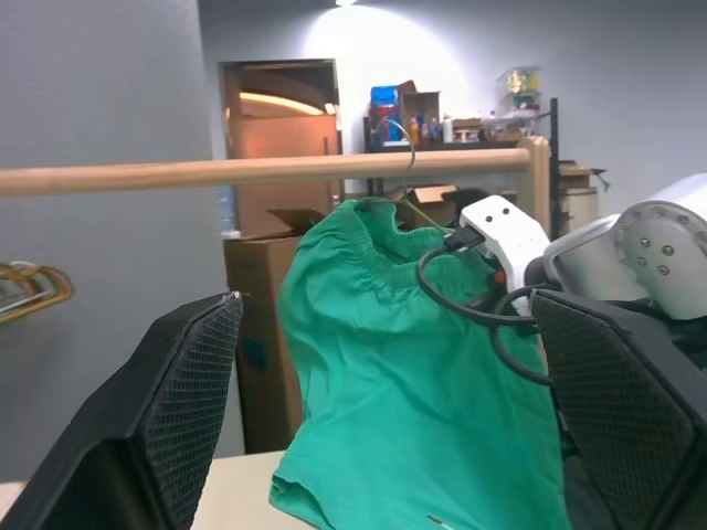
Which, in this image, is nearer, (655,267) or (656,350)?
(656,350)

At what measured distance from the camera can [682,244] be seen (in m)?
0.215

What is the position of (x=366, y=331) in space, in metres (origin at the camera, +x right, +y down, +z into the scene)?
(0.012, 0.054, 0.371)

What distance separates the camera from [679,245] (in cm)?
21.6

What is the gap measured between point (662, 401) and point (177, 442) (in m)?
0.073

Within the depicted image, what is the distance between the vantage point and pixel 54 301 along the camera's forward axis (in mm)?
567

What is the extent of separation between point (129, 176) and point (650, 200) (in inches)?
18.76

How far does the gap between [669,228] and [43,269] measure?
653 millimetres

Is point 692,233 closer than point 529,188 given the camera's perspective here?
Yes

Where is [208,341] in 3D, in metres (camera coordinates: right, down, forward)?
(-0.027, 0.014, 0.082)

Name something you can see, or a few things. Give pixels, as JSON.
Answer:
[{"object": "wire hanger", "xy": [413, 156]}, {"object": "shorts", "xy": [398, 377]}]

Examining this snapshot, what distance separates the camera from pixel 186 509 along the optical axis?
70 millimetres

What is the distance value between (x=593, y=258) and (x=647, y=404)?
0.224 m

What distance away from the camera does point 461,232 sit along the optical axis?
337mm

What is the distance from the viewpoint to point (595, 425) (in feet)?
0.258

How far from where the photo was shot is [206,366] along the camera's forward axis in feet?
0.263

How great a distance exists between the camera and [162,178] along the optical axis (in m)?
0.470

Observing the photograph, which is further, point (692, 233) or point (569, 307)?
point (692, 233)
